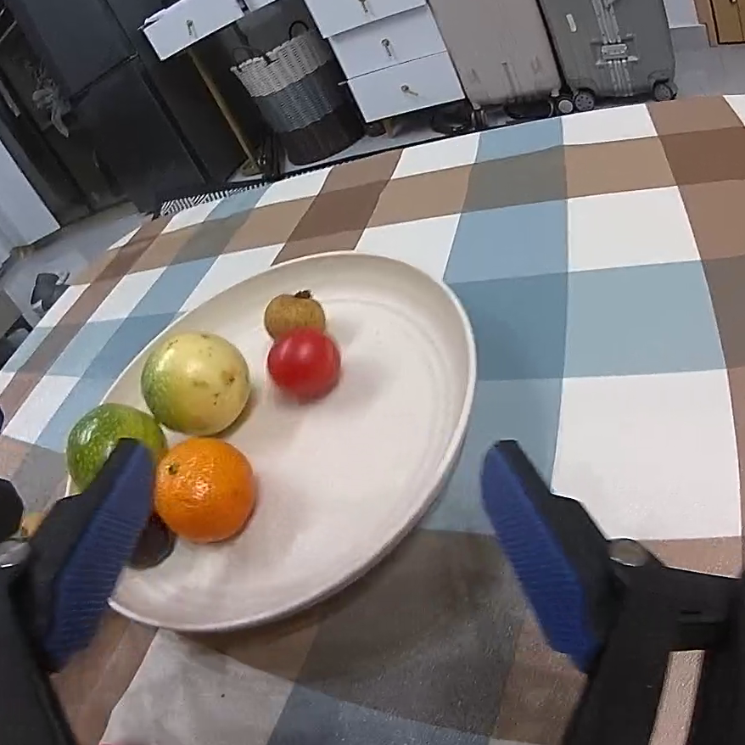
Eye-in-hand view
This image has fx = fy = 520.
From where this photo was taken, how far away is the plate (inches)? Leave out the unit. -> 8.3
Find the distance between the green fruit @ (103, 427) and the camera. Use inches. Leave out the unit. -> 8.7
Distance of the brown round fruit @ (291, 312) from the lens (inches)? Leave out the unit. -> 10.5
